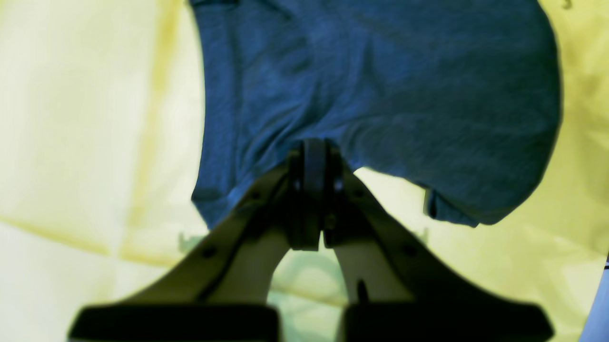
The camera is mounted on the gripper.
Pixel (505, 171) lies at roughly 19.6 centimetres from the camera.
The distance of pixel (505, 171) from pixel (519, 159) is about 1.5 centimetres.
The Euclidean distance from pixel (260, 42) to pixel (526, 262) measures 27.3 centimetres.
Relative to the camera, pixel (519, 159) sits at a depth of 19.7 centimetres.
